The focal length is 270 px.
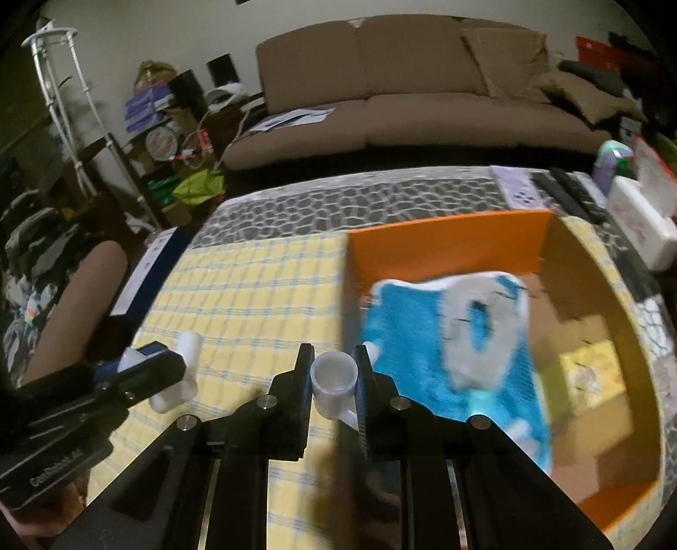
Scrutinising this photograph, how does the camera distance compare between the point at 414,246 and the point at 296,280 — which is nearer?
the point at 414,246

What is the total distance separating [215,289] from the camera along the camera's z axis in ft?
1.240

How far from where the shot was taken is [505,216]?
0.753ft

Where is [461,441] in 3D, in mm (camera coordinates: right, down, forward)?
(37, 49, 61)

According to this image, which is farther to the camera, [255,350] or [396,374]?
[255,350]

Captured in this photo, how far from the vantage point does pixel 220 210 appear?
56.1 centimetres

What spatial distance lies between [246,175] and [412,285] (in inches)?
38.87

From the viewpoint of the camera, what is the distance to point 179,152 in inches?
44.41

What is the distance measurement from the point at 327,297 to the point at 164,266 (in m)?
0.758

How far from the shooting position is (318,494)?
0.555 ft

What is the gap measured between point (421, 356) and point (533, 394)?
0.359ft

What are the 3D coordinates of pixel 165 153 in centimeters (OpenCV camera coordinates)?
(-103.7, -74.8, 123.8)

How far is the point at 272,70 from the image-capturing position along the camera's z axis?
3.825 feet

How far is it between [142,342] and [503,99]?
1628 millimetres

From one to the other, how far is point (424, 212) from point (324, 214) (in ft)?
0.551

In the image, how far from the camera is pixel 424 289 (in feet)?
0.894

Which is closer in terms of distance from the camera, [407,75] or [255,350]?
[255,350]

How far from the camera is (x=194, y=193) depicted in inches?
45.30

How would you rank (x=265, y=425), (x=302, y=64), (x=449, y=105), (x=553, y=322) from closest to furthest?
(x=265, y=425)
(x=553, y=322)
(x=449, y=105)
(x=302, y=64)

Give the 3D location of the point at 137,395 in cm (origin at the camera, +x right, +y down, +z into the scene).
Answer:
(-9.3, 5.5, 8.7)

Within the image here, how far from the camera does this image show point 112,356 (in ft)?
1.962

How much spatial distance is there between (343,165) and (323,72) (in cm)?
71.8

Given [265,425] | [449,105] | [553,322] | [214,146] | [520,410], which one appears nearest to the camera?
[265,425]
